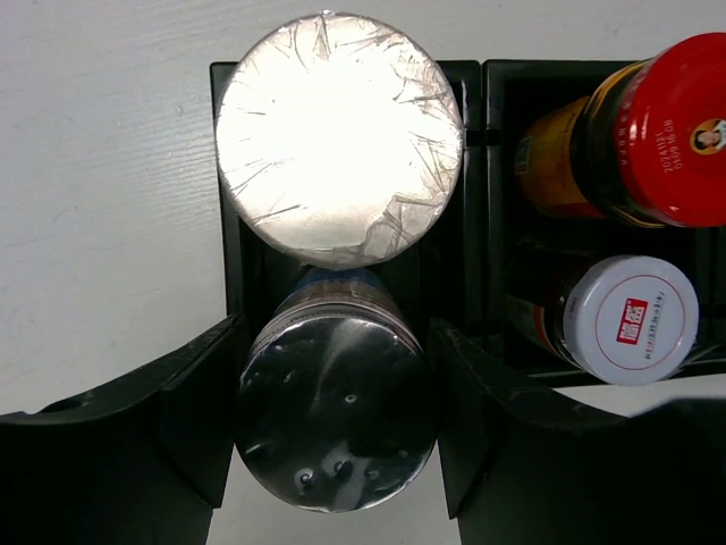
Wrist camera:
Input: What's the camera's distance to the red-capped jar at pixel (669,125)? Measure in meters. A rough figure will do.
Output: 0.15 m
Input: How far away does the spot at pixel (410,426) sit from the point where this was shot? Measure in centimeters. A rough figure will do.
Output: 7 cm
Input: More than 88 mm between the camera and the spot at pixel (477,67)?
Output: Yes
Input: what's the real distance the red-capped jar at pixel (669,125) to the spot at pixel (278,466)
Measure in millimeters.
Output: 164 mm
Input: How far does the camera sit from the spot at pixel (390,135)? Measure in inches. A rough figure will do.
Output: 5 in
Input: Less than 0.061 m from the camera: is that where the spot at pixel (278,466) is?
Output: No
